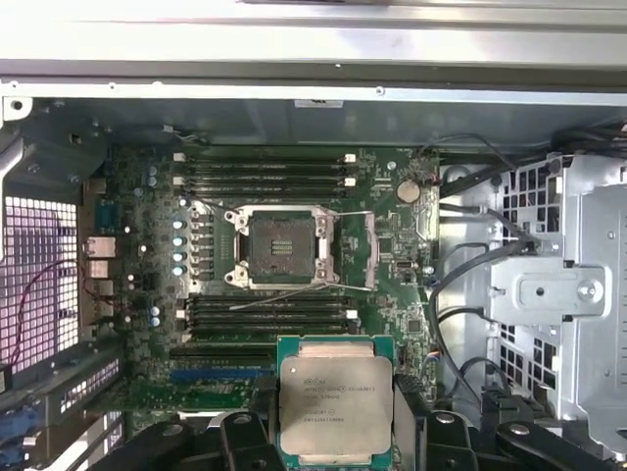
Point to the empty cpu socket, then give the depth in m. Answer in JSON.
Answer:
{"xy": [276, 246], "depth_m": 0.350}

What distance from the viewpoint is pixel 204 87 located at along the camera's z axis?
20.1 centimetres

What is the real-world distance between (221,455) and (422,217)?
0.30 m

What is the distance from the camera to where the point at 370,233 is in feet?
1.16

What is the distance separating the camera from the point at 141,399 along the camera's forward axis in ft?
0.97

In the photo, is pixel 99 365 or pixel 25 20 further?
pixel 25 20

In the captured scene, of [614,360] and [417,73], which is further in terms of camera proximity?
[614,360]

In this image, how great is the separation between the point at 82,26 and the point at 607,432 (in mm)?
530

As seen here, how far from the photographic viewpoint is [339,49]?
372mm

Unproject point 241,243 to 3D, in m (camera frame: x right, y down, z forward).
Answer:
(-0.063, 0.002, 0.350)

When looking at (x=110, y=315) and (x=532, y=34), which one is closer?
(x=110, y=315)

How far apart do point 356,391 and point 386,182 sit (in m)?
0.24

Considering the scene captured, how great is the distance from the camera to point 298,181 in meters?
0.35

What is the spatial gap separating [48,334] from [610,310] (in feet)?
1.34

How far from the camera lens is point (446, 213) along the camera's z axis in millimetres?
372

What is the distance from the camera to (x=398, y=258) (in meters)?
0.36

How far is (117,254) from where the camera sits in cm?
32.5

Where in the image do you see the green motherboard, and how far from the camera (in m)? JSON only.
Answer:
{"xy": [392, 246], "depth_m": 0.357}

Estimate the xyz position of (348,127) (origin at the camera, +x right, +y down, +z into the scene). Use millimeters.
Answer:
(28, -86, 294)
